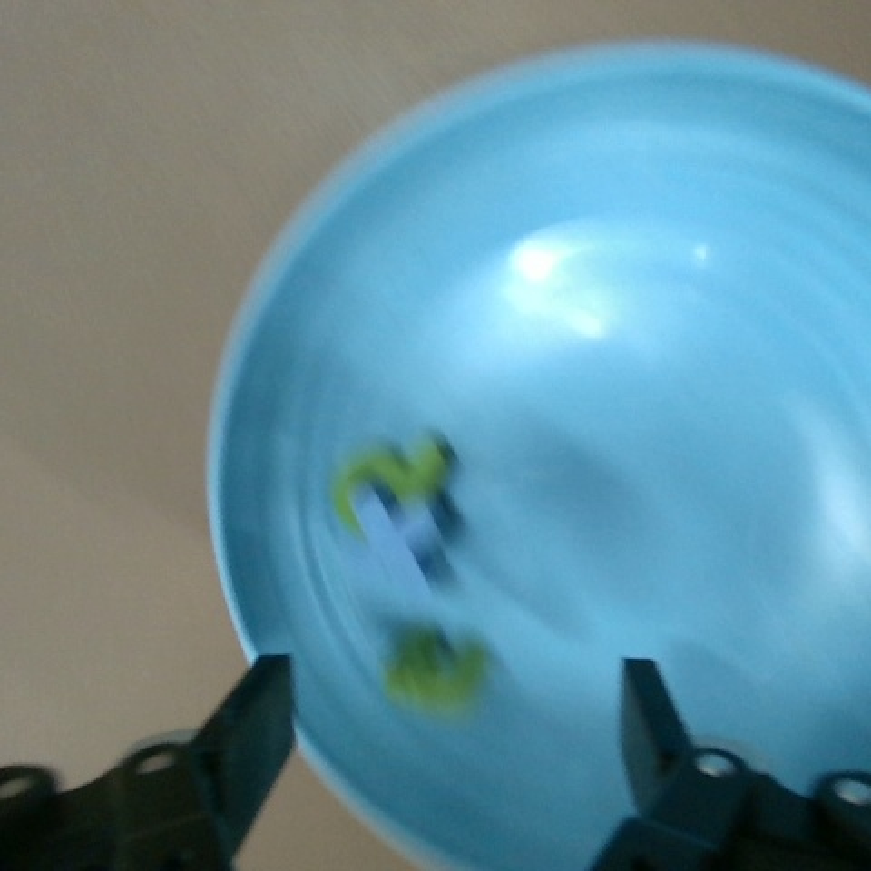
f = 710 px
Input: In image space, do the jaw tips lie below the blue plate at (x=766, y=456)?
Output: yes
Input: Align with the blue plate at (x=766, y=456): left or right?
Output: right
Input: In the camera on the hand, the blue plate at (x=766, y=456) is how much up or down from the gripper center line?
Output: up by 59 millimetres
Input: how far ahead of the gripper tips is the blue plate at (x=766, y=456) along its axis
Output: 9 millimetres
